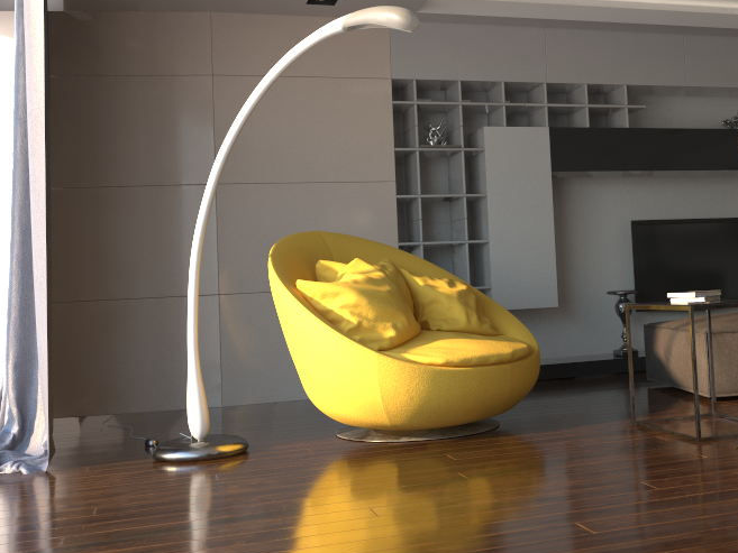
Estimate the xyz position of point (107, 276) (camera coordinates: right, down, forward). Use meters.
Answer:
(-1.59, -0.01, 6.37)

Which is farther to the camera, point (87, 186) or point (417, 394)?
point (87, 186)

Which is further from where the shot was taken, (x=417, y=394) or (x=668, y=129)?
(x=668, y=129)

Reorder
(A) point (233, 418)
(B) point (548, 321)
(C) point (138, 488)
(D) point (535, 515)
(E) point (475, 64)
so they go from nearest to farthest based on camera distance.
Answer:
1. (D) point (535, 515)
2. (C) point (138, 488)
3. (A) point (233, 418)
4. (E) point (475, 64)
5. (B) point (548, 321)

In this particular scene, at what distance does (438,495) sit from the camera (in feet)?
10.9

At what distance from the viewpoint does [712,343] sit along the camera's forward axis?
508cm

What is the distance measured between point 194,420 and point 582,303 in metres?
3.67

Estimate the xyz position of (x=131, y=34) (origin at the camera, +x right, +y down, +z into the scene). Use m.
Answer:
(-1.47, -1.53, 6.40)

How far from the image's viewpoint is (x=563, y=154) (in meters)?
6.90

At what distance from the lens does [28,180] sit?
15.6 ft

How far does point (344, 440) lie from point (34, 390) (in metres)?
1.40

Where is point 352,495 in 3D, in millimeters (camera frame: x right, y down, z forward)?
(-52, 737, 3429)

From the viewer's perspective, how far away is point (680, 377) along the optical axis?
545cm

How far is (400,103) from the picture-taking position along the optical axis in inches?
263

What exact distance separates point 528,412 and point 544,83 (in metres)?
2.72

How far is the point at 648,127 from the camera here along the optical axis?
746 centimetres

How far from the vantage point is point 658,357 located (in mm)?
5779

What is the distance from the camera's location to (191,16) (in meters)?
6.41

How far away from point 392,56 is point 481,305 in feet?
6.96

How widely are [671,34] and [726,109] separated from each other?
928 mm

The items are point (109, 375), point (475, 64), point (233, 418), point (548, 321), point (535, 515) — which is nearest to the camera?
point (535, 515)

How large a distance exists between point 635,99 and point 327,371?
4.26 metres

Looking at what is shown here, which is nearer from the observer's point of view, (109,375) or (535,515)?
(535,515)
